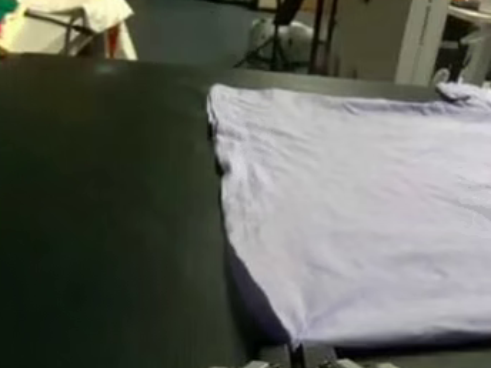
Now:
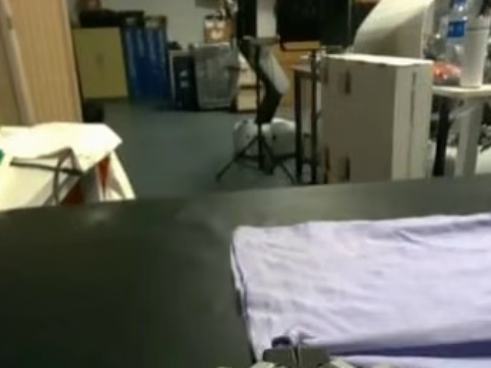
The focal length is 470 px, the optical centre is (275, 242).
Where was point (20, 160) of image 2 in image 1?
[34, 12]
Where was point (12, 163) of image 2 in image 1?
[26, 13]
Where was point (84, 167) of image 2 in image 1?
[95, 29]
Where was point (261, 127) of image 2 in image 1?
[278, 29]
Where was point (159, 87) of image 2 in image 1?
out of view
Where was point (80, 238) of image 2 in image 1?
[88, 84]
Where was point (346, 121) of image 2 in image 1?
[360, 31]
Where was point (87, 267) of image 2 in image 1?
[93, 106]
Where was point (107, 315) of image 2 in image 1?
[107, 142]
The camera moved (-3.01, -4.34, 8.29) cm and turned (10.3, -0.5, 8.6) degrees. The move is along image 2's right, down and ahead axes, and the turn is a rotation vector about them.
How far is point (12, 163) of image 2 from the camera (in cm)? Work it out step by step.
Match in image 1: (26, 13)
Lens distortion: small
Corrected for the turn = (26, 13) rotated by (-10.3, 0.5, -8.6) degrees = (23, 146)
Parallax in y = 146 − 163 = -17 px
Pixels from centre = 146 − 242 = -96 px
Depth = (focal length × move down − pixels from centre × move ahead) ÷ parallax = (470 × (-4.34) − (-96) × 8.29) ÷ (-17) = (-2039.8 − (-795.84)) ÷ (-17) = -1243.96 ÷ (-17) = 73.2 cm
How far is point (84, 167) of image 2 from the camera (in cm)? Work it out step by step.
Match in image 1: (95, 29)
Lens distortion: small
Corrected for the turn = (95, 29) rotated by (-10.3, 0.5, -8.6) degrees = (88, 151)
Parallax in y = 151 − 167 = -16 px
Pixels from centre = 151 − 242 = -91 px
Depth = (focal length × move down − pixels from centre × move ahead) ÷ parallax = (470 × (-4.34) − (-91) × 8.29) ÷ (-16) = (-2039.8 − (-754.39)) ÷ (-16) = -1285.41 ÷ (-16) = 80.3 cm
